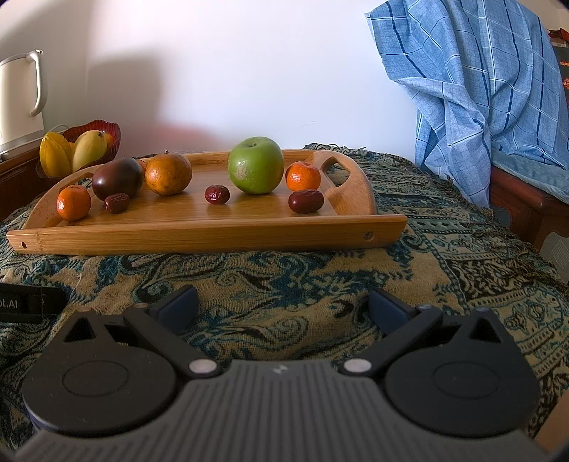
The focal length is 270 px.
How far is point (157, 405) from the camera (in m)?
0.04
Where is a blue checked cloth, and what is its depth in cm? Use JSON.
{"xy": [477, 66], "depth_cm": 46.6}
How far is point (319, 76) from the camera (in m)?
0.60
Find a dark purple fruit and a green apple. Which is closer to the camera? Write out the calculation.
Dark purple fruit: at (307, 201), depth ≈ 22.6 cm
Green apple: at (255, 162), depth ≈ 24.9 cm
Compare the depths: 22.6 < 24.9
Closer: dark purple fruit
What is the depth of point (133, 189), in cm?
26.5
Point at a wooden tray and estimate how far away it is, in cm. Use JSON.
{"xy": [182, 222], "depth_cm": 17.9}
